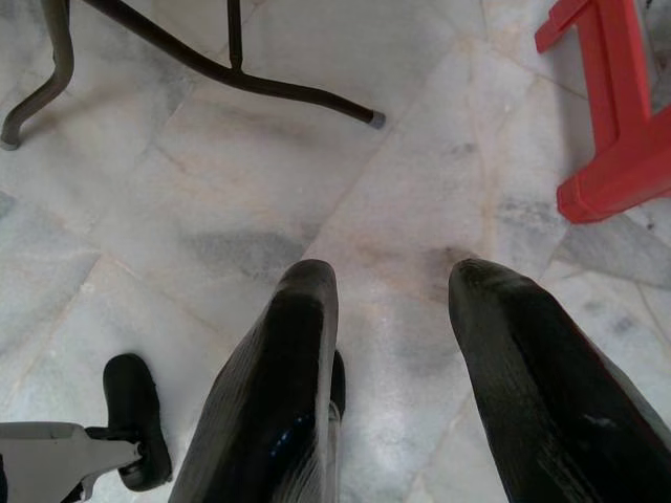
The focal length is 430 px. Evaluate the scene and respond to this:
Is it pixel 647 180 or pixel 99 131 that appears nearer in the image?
pixel 647 180

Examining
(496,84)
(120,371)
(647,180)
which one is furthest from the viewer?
(496,84)

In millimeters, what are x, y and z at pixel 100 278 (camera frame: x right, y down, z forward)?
(-378, 47, 671)

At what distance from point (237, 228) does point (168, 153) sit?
0.179 m

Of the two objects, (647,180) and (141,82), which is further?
(141,82)

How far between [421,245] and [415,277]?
5.0 centimetres

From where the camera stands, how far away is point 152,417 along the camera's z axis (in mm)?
614

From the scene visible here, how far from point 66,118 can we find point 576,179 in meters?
0.839

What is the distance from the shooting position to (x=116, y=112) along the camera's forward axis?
72.0 cm

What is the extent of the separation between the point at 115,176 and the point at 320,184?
34.3 cm

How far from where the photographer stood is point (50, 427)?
1.361 feet

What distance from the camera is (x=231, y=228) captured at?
0.675 metres

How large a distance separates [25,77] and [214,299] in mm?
534

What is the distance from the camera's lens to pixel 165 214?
684 millimetres

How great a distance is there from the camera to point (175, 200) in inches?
27.05

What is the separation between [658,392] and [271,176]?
2.205ft

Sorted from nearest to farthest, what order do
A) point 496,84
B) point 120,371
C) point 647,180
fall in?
point 647,180 → point 120,371 → point 496,84

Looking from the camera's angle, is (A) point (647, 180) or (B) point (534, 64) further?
(B) point (534, 64)

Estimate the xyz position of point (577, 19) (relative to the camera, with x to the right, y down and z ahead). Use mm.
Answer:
(356, -339, 621)

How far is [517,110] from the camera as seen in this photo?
0.691 m

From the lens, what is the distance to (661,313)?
638mm

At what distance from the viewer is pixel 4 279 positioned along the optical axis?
2.234 feet

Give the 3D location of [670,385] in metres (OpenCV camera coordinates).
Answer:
(0.494, 0.202, 0.624)
